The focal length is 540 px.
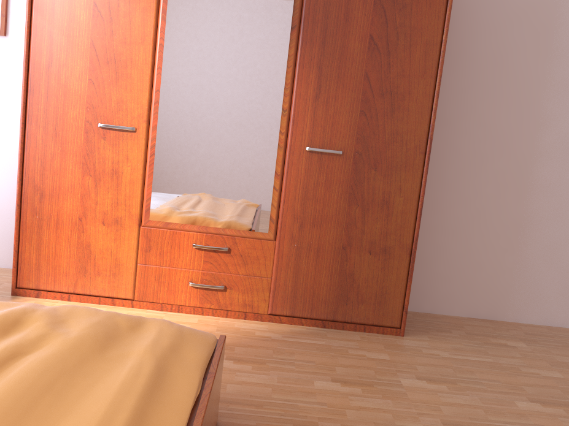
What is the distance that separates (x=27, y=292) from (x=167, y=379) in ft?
5.66

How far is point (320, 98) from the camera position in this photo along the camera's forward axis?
2649 millimetres

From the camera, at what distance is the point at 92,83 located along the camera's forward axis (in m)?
2.63

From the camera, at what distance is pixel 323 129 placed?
105 inches

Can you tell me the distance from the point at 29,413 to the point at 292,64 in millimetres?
1963

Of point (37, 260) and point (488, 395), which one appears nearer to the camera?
point (488, 395)

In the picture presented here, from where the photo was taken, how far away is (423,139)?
2.68 meters

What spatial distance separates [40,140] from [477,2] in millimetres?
2455

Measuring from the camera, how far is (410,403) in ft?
6.83

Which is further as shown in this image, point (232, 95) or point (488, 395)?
point (232, 95)

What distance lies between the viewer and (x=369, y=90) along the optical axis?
2644mm

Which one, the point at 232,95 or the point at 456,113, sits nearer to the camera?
the point at 232,95

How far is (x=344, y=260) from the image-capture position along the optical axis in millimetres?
2762

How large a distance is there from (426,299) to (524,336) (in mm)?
565

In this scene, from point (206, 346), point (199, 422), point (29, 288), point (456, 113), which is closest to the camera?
point (199, 422)

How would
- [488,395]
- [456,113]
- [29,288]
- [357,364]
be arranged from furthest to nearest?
[456,113] → [29,288] → [357,364] → [488,395]

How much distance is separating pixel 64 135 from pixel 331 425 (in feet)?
6.04

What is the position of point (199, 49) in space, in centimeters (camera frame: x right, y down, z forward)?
(-41, -78, 261)

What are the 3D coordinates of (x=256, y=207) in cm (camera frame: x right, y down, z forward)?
(-14, -3, 272)

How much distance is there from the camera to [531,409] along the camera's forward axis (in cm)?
215

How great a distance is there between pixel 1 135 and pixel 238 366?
6.54 feet

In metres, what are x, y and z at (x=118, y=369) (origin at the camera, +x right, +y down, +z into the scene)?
(-0.42, 0.39, 1.38)

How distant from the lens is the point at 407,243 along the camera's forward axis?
2751mm
